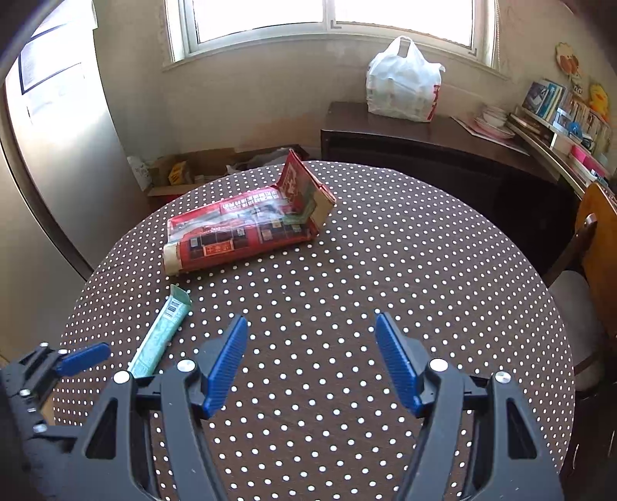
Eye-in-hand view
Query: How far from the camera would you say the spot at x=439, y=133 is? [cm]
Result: 59.2 cm.
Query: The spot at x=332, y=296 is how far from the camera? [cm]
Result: 18.3 cm.
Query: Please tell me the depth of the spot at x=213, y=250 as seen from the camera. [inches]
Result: 7.8 in.
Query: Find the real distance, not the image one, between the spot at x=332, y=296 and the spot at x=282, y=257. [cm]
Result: 5.9 cm.
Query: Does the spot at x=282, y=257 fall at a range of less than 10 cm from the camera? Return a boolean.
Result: False
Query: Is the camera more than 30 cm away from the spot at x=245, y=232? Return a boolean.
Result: False
